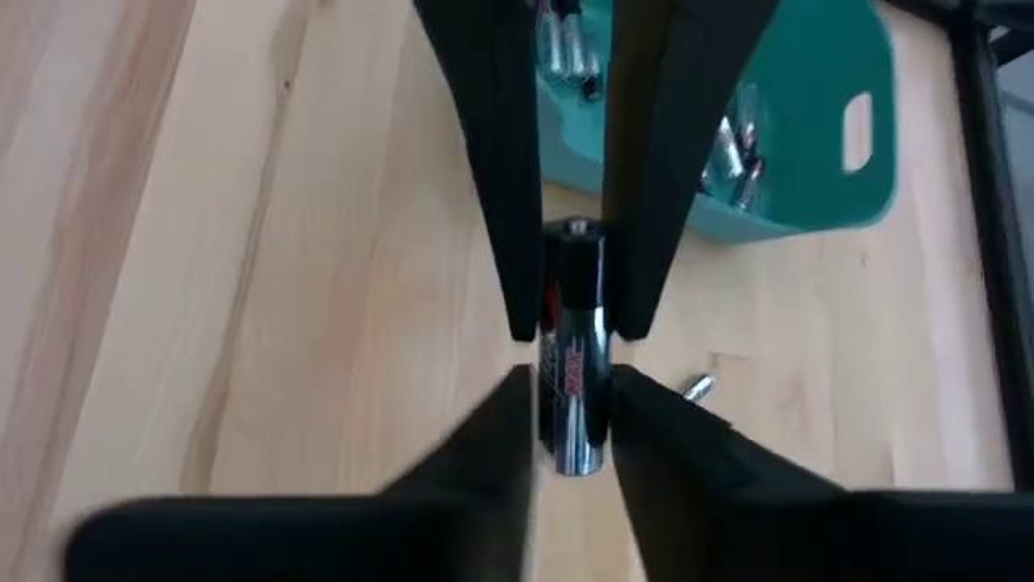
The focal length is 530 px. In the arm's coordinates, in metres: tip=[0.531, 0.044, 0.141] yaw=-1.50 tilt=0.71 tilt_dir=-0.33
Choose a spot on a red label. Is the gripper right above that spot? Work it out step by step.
Red label: pixel (575, 350)
Going straight down, the gripper lands at: (572, 383)
Error right in the image ≈ -0.007 m
Error up in the image ≈ 0.003 m
Image right, in the arm's axes = (cos(yaw), sin(yaw)) = (cos(-1.50), sin(-1.50)) = (0.071, -0.997)
Image up, in the arm's axes = (-sin(yaw), cos(yaw)) = (0.997, 0.071)
Move = error right × image right + error up × image up = -0.007 × (0.071, -0.997) + 0.003 × (0.997, 0.071) = (0.002, 0.007) m
New position = tip + move = (0.531, 0.044) + (0.002, 0.007) = (0.533, 0.051) m
Distance to move = √(0.002² + 0.007²) = 0.007 m
Lined up (within 0.02 m)? 0.007 < 0.02, so yes
